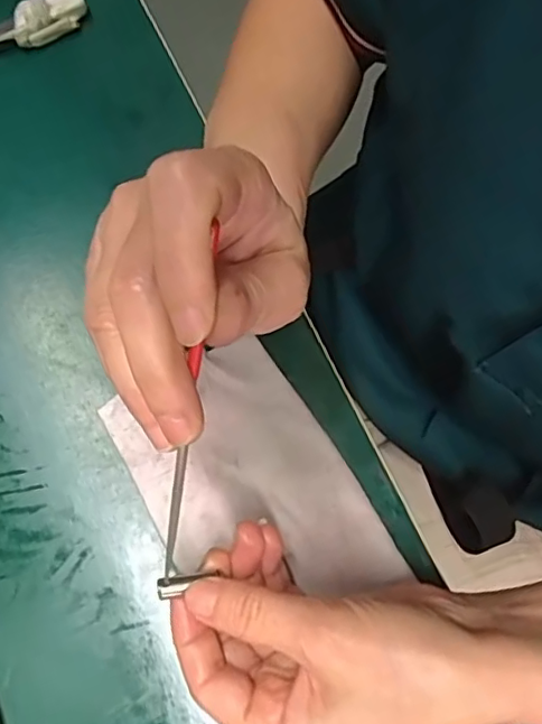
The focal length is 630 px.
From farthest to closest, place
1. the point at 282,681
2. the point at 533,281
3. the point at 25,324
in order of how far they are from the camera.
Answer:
the point at 25,324 → the point at 282,681 → the point at 533,281

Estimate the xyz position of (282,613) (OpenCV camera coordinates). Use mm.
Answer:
(2, 85, 212)

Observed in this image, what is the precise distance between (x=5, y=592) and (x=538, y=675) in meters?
0.200

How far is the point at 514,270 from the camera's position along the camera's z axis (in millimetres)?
198

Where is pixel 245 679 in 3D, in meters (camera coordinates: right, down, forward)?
(-0.011, 0.115, 0.224)

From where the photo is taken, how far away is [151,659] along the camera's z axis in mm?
257

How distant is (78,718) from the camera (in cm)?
25.0

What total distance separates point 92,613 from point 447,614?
14.2 centimetres

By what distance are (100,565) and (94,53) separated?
0.250m

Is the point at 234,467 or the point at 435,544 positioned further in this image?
the point at 435,544

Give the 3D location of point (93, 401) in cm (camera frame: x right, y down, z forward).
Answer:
(-8.2, 1.9, 27.6)

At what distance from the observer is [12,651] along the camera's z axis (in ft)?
0.818

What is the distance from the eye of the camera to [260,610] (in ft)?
0.700

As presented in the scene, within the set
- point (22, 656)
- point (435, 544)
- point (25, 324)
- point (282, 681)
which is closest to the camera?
point (282, 681)

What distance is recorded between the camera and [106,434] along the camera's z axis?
0.896 ft

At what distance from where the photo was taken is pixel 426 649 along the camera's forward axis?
0.204 metres

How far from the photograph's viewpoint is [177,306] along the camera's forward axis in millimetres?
152

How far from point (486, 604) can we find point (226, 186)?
0.177m

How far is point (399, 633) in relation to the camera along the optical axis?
0.207m

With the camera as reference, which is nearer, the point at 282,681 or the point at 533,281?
the point at 533,281

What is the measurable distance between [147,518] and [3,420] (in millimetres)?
78

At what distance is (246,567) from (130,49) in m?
0.257

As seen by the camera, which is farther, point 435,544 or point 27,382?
point 435,544
